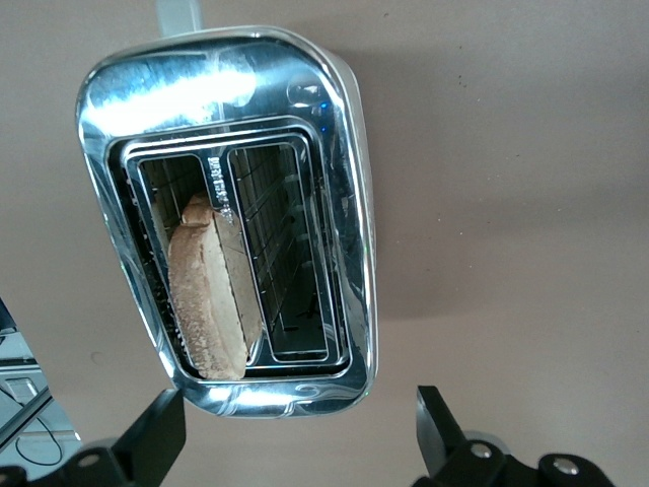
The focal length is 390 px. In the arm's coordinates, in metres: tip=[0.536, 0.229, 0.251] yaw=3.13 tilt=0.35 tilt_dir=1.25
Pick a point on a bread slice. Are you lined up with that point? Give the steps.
Bread slice: at (215, 301)
Going straight down, the gripper lands at: (324, 298)
Offset right in the picture ≈ -0.053 m
Offset up in the picture ≈ 0.015 m
Picture right, in the arm's axes = (cos(yaw), sin(yaw)) = (cos(3.13), sin(3.13)) = (-1.000, 0.012)
Picture up, in the arm's axes = (-sin(yaw), cos(yaw)) = (-0.012, -1.000)
Move = offset right × picture right + offset up × picture up = -0.053 × (-1.000, 0.012) + 0.015 × (-0.012, -1.000) = (0.053, -0.016) m
Goal = tip + move = (0.536, 0.229) + (0.053, -0.016) = (0.589, 0.213) m
Length of the move = √(0.053² + (-0.016)²) = 0.055 m
Lined up (within 0.02 m)? 0.055 ≥ 0.02, so no
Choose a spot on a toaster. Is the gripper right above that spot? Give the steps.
Toaster: at (241, 117)
Going straight down, the gripper lands at: (324, 298)
Offset right in the picture ≈ -0.039 m
Offset up in the picture ≈ 0.104 m
Picture right, in the arm's axes = (cos(yaw), sin(yaw)) = (cos(3.13), sin(3.13)) = (-1.000, 0.012)
Picture up, in the arm's axes = (-sin(yaw), cos(yaw)) = (-0.012, -1.000)
Move = offset right × picture right + offset up × picture up = -0.039 × (-1.000, 0.012) + 0.104 × (-0.012, -1.000) = (0.038, -0.104) m
Goal = tip + move = (0.536, 0.229) + (0.038, -0.104) = (0.574, 0.125) m
Length of the move = √(0.038² + (-0.104)²) = 0.111 m
Lined up (within 0.02 m)? 0.111 ≥ 0.02, so no
